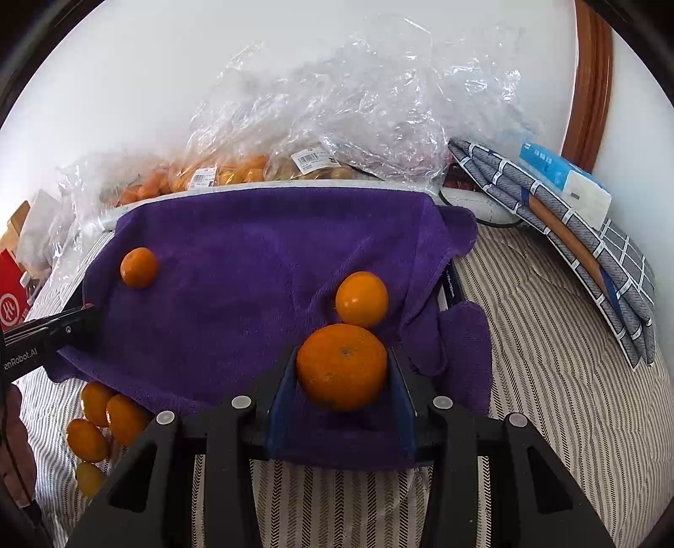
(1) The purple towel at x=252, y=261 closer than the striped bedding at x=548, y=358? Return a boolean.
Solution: False
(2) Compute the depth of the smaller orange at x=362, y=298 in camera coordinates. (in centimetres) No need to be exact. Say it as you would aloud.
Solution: Fifteen centimetres.
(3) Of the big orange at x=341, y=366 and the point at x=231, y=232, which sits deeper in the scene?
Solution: The point at x=231, y=232.
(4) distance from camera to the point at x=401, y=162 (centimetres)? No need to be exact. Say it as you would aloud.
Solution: Twenty-four centimetres.
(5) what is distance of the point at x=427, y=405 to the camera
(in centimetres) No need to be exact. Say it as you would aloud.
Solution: Eight centimetres.
